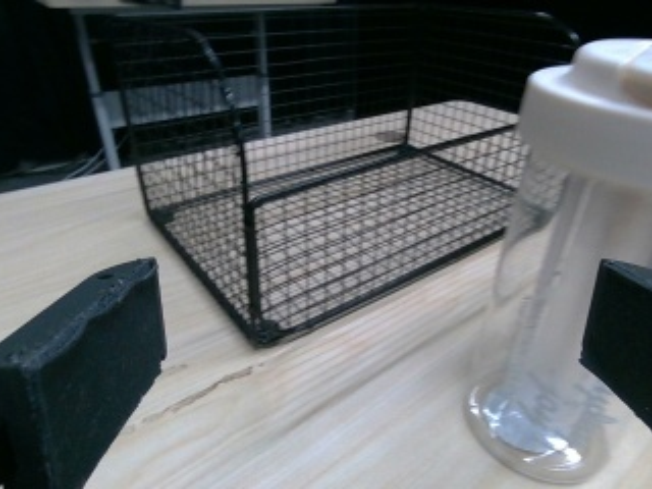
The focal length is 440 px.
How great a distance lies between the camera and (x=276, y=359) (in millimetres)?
265

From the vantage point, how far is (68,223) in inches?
15.53

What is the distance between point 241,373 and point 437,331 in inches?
4.96

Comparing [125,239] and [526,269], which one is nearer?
[526,269]

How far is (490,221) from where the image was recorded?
40.9 cm

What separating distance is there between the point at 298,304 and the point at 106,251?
0.169 m

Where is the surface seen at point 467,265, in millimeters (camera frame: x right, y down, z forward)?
(113, 17, 350)

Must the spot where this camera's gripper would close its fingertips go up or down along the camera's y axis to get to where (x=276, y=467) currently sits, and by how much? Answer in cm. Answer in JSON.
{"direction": "down", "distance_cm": 9.7}

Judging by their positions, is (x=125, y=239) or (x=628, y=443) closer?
(x=628, y=443)

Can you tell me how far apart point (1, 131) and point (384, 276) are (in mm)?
1968

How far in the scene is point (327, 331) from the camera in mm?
285

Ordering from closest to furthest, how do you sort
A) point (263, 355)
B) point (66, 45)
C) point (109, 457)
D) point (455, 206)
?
point (109, 457) < point (263, 355) < point (455, 206) < point (66, 45)

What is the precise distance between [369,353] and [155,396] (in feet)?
0.403

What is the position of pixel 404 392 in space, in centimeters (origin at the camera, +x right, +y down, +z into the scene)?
(4.4, 8.2, 24.4)

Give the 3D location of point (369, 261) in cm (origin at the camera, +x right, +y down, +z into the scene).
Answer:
(3.5, 1.4, 35.0)

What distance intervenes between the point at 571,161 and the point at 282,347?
7.69 inches

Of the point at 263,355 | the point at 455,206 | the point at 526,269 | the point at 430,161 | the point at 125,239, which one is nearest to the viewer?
the point at 526,269

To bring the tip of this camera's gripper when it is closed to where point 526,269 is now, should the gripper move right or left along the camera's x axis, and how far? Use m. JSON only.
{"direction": "right", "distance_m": 0.062}

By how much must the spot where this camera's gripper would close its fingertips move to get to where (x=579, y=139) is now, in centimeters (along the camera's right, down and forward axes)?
(6.0, -3.7, 1.1)

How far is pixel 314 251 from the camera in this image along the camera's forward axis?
1.173ft

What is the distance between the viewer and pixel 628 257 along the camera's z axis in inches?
5.09

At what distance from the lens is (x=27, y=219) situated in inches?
15.68

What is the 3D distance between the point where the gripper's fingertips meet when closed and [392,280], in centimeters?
21.2

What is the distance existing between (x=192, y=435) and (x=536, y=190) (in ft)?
0.633

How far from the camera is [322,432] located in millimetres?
223

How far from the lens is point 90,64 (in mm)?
1768
